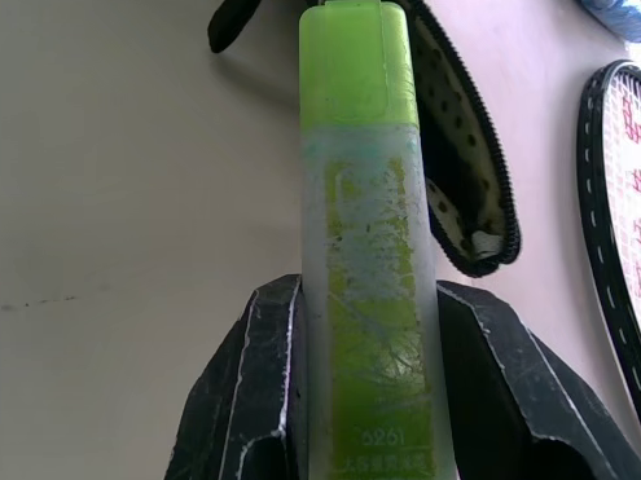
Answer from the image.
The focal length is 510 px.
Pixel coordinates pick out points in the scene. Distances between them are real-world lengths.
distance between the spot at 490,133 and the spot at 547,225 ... 0.185 m.
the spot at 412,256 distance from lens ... 0.088 m.
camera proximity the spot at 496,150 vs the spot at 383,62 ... The spot at 383,62.
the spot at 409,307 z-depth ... 0.085 m.
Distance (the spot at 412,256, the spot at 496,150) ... 0.097 m.
